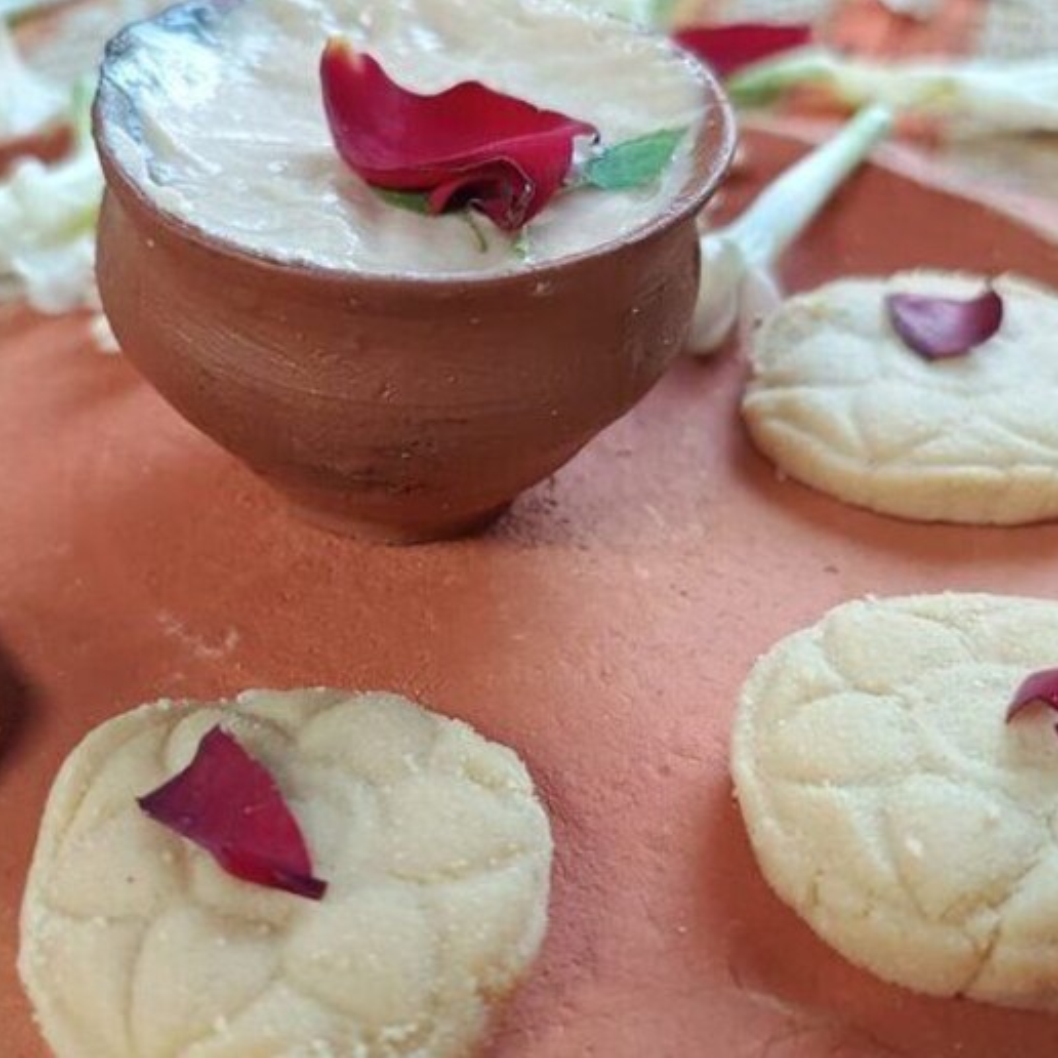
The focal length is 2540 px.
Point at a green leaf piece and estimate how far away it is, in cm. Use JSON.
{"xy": [632, 160], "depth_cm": 28.1}
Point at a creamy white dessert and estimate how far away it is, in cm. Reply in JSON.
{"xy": [425, 39], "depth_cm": 30.9}
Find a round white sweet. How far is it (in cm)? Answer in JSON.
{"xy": [948, 411], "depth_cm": 31.4}
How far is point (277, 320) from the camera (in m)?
0.271
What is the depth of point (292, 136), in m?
0.288
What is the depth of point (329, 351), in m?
0.271
